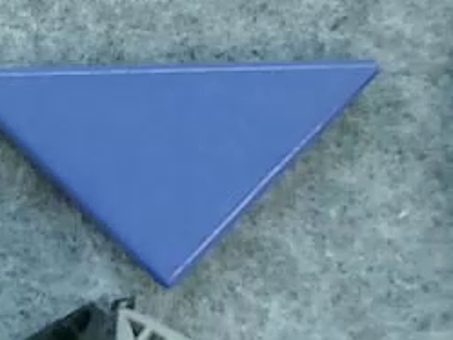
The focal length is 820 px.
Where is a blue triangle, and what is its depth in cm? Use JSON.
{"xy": [168, 151], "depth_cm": 11.7}
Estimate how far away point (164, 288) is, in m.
0.13
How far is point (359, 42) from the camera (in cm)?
12.6
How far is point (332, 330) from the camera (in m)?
0.12
